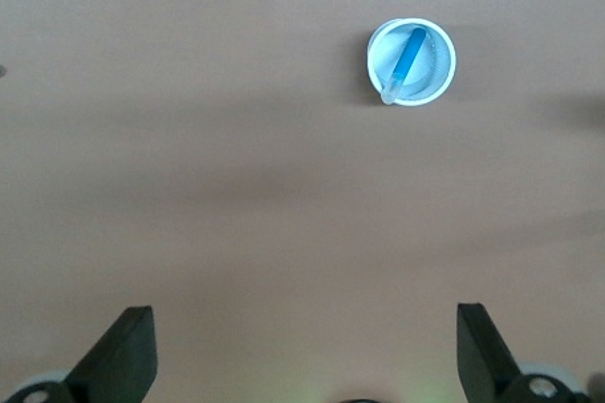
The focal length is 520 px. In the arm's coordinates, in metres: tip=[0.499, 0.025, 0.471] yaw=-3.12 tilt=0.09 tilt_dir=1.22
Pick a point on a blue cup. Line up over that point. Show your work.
Blue cup: at (411, 64)
Where the gripper would land: (340, 98)
Error right in the picture ~ 0.080 m
Error up in the picture ~ 0.046 m
Picture right, in the arm's axes = (cos(yaw), sin(yaw)) = (cos(-3.12), sin(-3.12)) = (-1.000, -0.022)
Picture up, in the arm's axes = (-sin(yaw), cos(yaw)) = (0.022, -1.000)
Move = error right * picture right + error up * picture up = 0.080 * (-1.000, -0.022) + 0.046 * (0.022, -1.000) = (-0.079, -0.048) m
Target = tip + move = (0.499, 0.025) + (-0.079, -0.048) = (0.420, -0.023) m
Distance to move = sqrt((-0.079)**2 + (-0.048)**2) = 0.092 m
Lined up before the move (within 0.02 m)? 0.092 >= 0.02, so no
